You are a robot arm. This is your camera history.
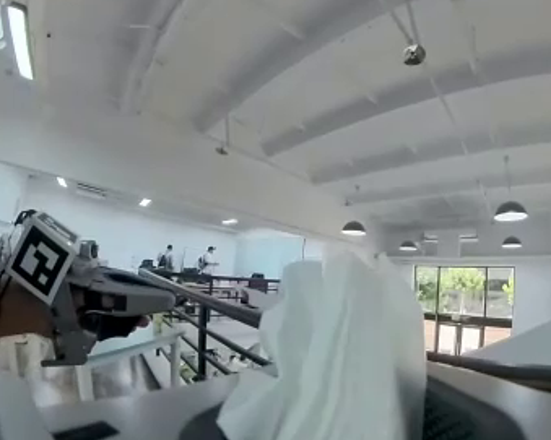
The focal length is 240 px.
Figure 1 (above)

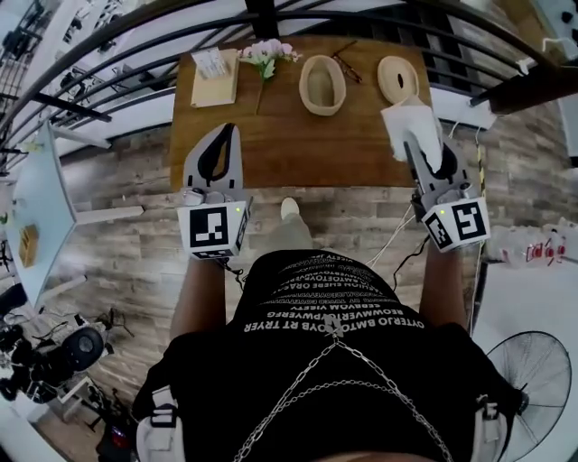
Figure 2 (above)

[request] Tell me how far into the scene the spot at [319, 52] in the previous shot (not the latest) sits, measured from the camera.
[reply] 2.3 m
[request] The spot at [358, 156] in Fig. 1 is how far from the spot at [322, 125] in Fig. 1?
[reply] 1.3 m
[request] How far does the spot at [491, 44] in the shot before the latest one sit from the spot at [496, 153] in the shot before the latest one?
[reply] 2.3 m
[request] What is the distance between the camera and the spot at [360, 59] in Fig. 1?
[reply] 2.5 m
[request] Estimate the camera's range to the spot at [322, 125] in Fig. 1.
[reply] 4.0 m
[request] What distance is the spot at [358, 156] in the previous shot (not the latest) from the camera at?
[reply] 4.9 m
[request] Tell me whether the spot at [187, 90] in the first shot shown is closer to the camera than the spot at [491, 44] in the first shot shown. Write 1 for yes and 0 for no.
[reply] 0
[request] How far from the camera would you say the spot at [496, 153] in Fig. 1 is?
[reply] 3.1 m
